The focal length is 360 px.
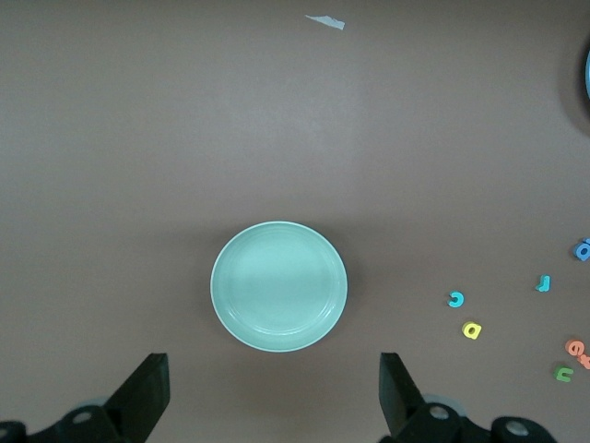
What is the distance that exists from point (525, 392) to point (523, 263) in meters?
0.222

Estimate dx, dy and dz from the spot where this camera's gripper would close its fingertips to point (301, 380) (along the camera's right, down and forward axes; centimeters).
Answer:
(1.7, 18.5, 40.3)

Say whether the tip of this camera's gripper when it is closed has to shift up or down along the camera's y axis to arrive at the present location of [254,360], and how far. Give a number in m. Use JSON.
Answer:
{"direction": "down", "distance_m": 0.149}

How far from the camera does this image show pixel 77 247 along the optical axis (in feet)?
1.711

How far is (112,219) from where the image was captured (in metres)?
0.516

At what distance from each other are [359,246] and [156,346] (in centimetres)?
34.8

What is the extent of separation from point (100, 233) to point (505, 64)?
24.75 inches

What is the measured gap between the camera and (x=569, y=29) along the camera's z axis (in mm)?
493

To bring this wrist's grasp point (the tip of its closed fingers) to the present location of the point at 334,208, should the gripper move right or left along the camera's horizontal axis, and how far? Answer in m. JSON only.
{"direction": "right", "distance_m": 0.063}

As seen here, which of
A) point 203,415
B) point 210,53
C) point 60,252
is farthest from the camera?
point 203,415

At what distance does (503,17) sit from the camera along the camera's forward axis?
48.8 centimetres

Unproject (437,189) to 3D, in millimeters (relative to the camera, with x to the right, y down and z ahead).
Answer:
(205, -53, 524)

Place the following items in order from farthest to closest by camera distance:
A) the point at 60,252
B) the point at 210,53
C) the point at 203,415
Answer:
the point at 203,415
the point at 60,252
the point at 210,53

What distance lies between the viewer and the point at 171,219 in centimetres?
51.9

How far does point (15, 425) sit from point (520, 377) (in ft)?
2.230

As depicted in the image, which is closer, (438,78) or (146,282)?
(438,78)

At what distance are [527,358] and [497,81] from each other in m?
0.434

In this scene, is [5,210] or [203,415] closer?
[5,210]

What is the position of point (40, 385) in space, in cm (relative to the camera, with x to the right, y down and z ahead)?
(-40.4, 25.0, 55.5)

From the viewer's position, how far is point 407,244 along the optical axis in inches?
21.11

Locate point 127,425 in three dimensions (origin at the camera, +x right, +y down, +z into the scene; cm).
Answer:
(-5.7, 6.6, 11.8)

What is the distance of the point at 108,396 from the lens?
22.08 inches

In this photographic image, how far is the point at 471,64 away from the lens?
497 millimetres

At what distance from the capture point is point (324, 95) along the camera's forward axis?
19.60 inches

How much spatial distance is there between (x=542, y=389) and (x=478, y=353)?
0.132m

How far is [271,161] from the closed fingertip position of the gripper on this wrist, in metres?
0.379

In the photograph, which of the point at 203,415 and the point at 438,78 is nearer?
the point at 438,78
